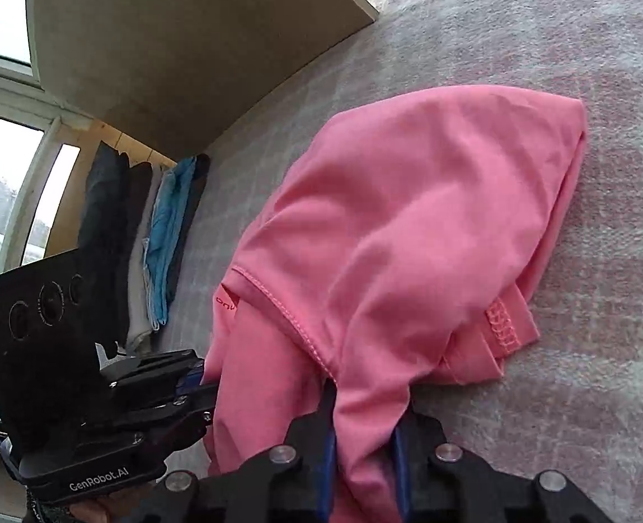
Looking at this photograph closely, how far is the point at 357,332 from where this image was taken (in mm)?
93

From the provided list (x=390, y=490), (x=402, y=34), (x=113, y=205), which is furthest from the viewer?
(x=113, y=205)

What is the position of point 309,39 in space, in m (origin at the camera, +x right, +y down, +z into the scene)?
(-0.018, -0.217, 0.287)

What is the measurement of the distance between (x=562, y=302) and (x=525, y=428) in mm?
45

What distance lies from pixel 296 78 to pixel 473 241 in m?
0.320

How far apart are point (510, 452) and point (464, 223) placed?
78 millimetres

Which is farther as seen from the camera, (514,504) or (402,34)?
(402,34)

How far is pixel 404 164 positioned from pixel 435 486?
0.093 metres

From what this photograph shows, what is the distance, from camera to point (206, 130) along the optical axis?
520 millimetres

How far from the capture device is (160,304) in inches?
17.14

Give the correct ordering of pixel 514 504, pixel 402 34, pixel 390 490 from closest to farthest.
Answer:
1. pixel 514 504
2. pixel 390 490
3. pixel 402 34

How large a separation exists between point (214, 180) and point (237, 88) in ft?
0.424

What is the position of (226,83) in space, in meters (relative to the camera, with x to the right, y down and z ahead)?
(-0.125, -0.228, 0.387)

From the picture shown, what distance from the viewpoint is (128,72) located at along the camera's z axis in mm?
388

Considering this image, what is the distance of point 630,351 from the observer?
69mm

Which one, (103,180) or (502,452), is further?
(103,180)

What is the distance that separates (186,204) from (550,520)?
1.640 ft

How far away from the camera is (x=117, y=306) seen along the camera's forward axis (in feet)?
1.361

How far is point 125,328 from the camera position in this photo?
16.61 inches

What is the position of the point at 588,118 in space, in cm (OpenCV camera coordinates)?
(10.2, -6.1, 9.7)

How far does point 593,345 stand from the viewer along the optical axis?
0.080 meters

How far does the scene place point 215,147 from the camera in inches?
20.48

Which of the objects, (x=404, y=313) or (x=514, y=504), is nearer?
(x=514, y=504)
